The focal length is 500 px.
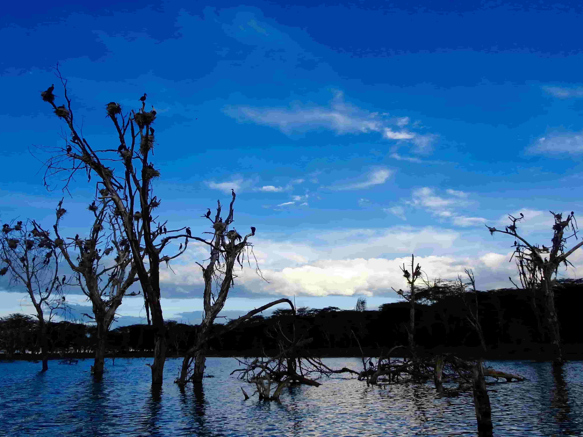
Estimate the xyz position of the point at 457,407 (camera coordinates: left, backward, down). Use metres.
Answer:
(-6.40, -18.96, 7.28)

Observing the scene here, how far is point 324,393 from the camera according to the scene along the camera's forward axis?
2651cm

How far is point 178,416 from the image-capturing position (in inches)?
740

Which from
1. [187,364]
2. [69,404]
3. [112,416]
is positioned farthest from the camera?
[187,364]

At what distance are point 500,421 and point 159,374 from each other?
16.0 metres

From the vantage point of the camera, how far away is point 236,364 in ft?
249

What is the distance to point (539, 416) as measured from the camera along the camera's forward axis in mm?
16030

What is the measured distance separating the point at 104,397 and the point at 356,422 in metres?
16.3

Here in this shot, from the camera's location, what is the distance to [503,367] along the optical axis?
39511mm

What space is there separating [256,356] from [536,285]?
29.6 m

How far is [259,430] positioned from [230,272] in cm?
1192

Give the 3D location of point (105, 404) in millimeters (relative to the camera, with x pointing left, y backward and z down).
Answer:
(8826, -23758, 8808)

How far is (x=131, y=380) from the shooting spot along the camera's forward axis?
41074 millimetres

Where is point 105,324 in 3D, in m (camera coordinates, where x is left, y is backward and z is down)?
(13.77, -37.12, 7.88)

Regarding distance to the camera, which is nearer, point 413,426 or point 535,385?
point 413,426

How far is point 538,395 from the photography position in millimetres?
21333

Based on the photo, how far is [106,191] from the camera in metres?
20.3

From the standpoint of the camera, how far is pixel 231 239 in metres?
26.7

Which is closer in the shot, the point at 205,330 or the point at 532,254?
the point at 205,330

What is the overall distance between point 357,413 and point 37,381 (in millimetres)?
31537

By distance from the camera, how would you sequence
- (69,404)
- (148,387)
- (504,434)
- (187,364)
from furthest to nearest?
(148,387) → (187,364) → (69,404) → (504,434)

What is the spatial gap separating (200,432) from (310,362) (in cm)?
1301
